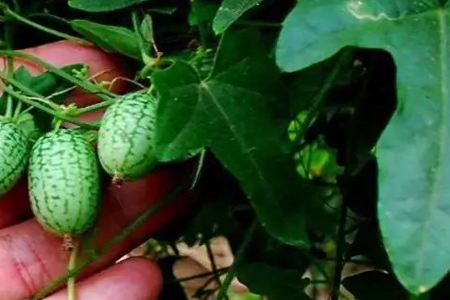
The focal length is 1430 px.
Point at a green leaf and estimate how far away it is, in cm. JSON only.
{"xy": [235, 128], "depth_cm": 31.9}
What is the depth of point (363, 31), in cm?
29.0
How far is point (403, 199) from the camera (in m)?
0.271
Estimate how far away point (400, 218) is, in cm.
27.0
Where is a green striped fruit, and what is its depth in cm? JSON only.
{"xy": [64, 182], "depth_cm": 34.5}
